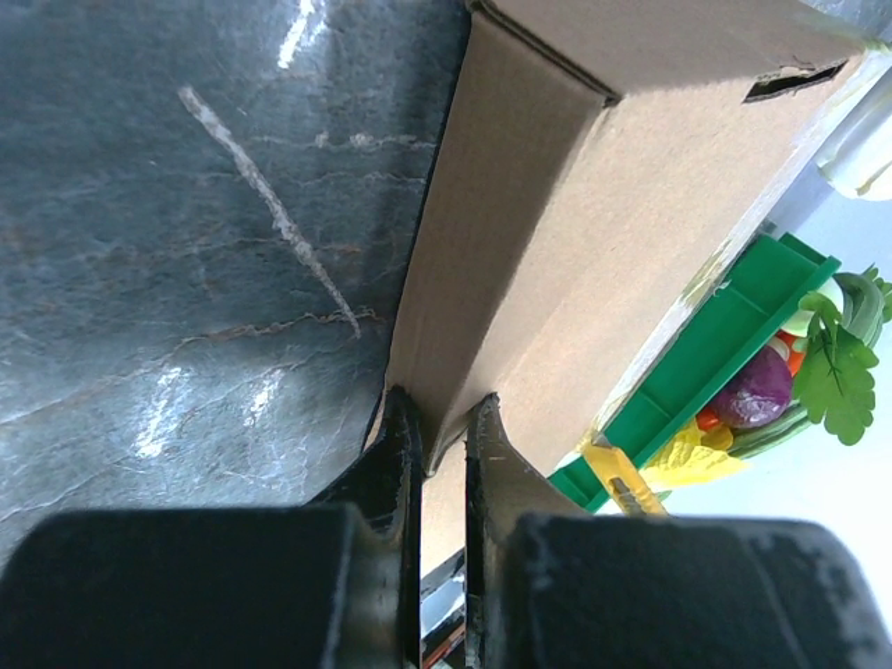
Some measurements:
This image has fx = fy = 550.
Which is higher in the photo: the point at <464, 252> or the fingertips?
The point at <464, 252> is higher in the photo.
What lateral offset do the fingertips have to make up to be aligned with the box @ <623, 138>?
Maybe 2.7cm to the right.
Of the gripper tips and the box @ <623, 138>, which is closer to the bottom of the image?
The gripper tips are nearer the bottom of the image than the box @ <623, 138>.
